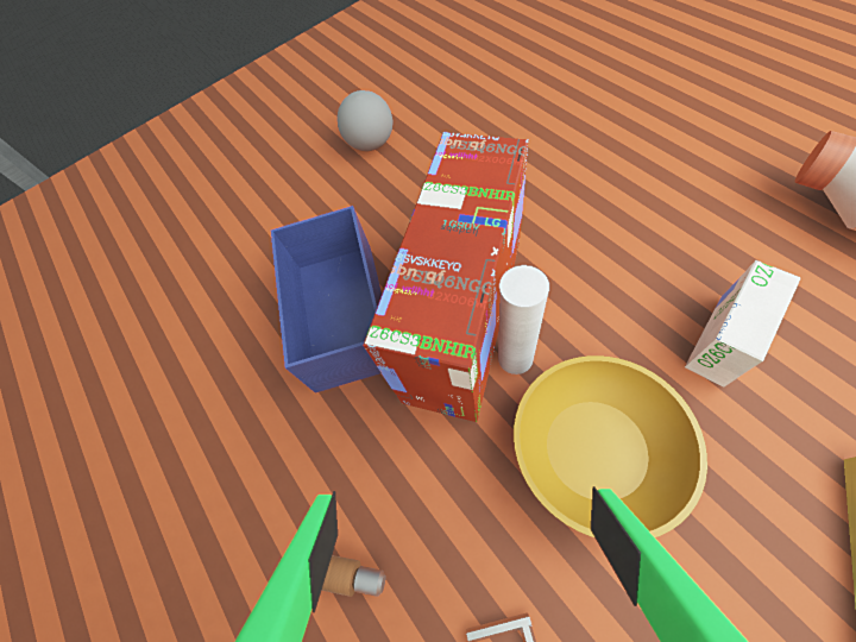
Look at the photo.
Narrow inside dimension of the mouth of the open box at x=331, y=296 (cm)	5.0 centimeters
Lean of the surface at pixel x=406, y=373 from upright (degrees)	0°
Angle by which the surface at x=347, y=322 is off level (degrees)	0°
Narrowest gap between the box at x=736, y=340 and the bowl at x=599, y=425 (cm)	2.9 centimeters
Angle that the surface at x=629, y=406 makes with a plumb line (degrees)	46°
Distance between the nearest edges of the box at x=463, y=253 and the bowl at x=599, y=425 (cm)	2.0 centimeters
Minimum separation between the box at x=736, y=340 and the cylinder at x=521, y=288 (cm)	8.1 centimeters
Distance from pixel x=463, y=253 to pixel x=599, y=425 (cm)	11.6 centimeters
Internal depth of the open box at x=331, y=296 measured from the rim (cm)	4.1 centimeters
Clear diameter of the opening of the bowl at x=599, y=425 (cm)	7.8 centimeters
